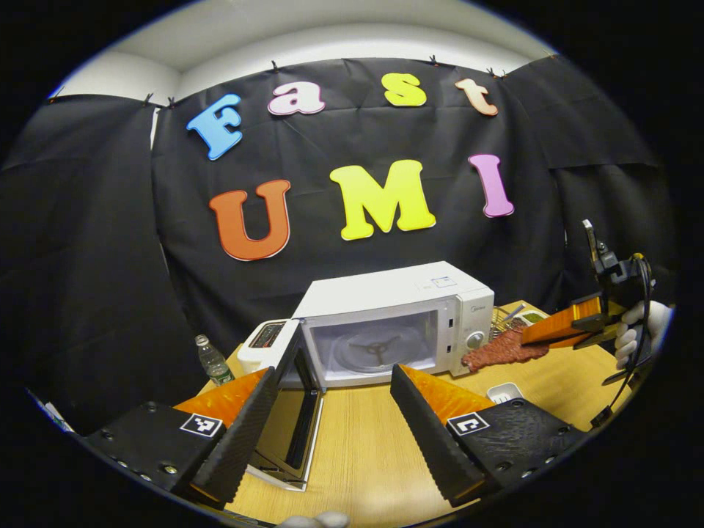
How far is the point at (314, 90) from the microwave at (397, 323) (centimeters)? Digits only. 99.3
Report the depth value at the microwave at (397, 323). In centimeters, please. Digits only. 64.8
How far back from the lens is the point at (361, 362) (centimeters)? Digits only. 51.9
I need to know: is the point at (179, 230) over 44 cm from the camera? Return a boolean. true
